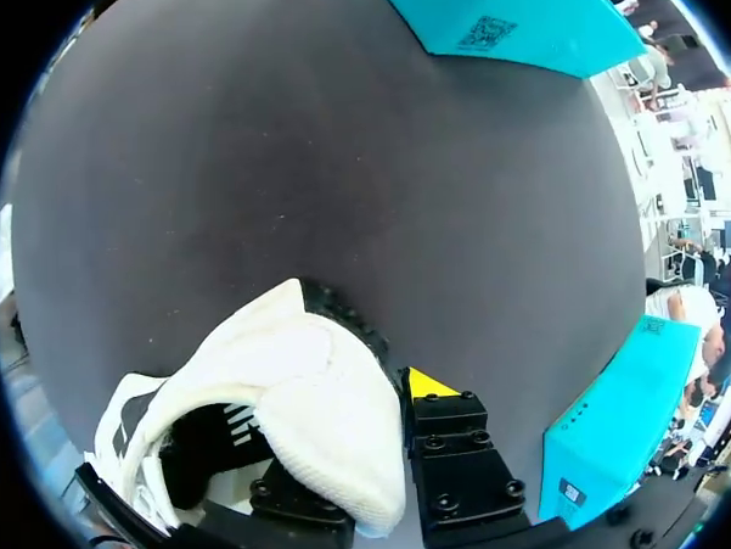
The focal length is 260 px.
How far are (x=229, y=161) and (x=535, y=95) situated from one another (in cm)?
28.5

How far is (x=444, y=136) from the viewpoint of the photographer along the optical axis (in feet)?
0.518

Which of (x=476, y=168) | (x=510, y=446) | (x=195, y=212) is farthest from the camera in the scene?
(x=510, y=446)

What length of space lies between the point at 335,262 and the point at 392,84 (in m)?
0.135

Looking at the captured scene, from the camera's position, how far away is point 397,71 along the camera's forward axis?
0.148 m

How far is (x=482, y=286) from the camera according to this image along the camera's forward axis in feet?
0.562

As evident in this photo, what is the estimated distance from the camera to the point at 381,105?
0.488 feet

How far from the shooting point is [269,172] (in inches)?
5.56

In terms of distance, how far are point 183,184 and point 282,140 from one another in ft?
0.242

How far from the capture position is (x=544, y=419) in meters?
0.203

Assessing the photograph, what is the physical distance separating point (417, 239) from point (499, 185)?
8.2cm

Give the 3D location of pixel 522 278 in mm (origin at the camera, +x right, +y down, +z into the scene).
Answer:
(125, 3, 178)

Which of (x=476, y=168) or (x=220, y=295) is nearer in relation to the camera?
(x=220, y=295)

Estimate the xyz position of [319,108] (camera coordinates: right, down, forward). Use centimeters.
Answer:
(-3.3, -10.9, 14.2)

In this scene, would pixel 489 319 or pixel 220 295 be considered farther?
pixel 489 319

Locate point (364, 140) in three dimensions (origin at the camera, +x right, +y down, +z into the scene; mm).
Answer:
(-2, -86, 149)

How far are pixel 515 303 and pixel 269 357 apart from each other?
0.594 ft

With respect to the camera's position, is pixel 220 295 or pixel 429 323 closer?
pixel 220 295

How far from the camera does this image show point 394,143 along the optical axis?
15.3 centimetres

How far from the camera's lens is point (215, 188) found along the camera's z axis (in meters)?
0.136

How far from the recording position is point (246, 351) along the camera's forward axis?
0.083m

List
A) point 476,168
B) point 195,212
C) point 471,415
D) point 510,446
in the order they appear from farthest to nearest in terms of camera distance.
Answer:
point 510,446 > point 476,168 > point 195,212 > point 471,415
